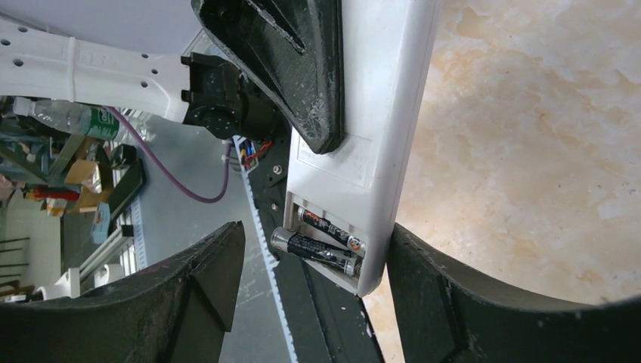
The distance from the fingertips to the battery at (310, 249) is 0.009 meters.
